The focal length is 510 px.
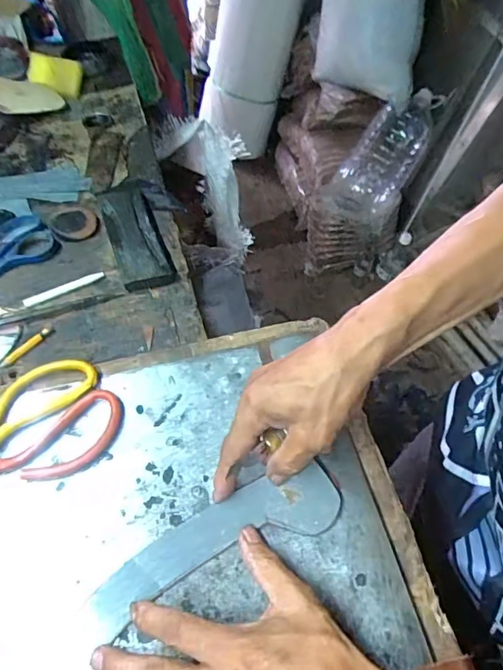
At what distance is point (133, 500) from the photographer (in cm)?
38.4

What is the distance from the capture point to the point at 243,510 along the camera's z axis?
14.70 inches

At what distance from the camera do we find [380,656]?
325mm

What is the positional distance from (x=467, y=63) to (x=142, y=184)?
1.348 metres

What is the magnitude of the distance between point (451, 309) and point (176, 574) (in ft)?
0.861

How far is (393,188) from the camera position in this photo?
5.307 feet

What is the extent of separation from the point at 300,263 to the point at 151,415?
139.5 centimetres

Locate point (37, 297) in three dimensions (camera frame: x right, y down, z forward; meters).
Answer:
(-0.222, -0.039, 0.522)

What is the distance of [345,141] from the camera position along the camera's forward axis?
177.1 centimetres

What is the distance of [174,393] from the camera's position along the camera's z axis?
430 mm

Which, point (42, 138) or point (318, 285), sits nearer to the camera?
point (42, 138)

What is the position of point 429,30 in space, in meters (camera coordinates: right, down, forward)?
(0.552, -0.944, 1.554)

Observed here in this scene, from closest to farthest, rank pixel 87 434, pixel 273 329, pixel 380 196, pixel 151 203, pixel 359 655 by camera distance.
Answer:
1. pixel 359 655
2. pixel 87 434
3. pixel 273 329
4. pixel 151 203
5. pixel 380 196

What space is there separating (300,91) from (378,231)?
2.082 feet

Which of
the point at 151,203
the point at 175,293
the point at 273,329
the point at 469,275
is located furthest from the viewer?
the point at 151,203

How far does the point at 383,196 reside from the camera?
5.286 feet

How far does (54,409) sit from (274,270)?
1.341 m

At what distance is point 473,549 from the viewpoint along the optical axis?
0.426 m

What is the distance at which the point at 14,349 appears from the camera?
48.6 cm

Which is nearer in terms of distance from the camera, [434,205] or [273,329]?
[273,329]

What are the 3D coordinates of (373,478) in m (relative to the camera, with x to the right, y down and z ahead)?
(0.094, 0.111, 0.393)

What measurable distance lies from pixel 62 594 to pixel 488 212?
39.1cm

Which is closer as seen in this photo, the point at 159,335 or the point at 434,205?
the point at 159,335
